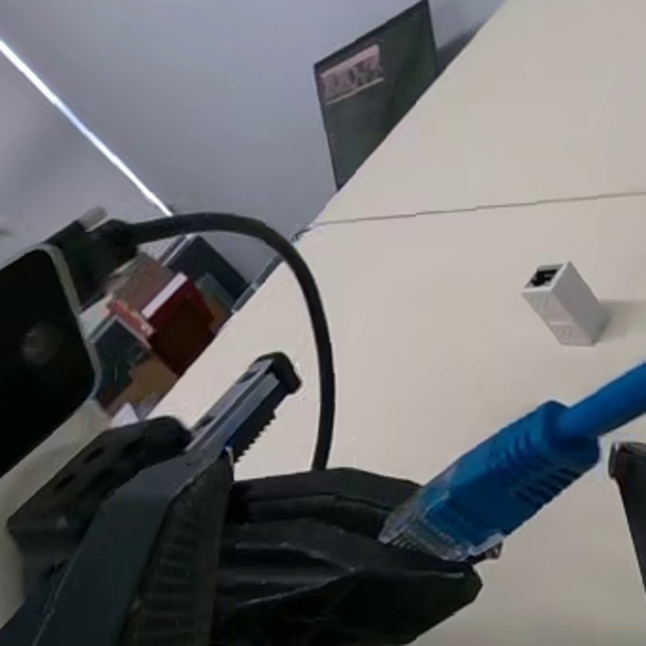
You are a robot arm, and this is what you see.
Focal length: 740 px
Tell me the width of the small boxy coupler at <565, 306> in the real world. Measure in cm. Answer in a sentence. To fit around the small boxy coupler at <565, 306>, the fingers should spread 2.3 centimeters.
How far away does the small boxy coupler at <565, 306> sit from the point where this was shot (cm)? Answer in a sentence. The distance from the camera to the small boxy coupler at <565, 306> is 30.4 centimeters.
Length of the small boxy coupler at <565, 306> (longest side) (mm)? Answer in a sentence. The real-world length of the small boxy coupler at <565, 306> comes to approximately 41 millimeters.
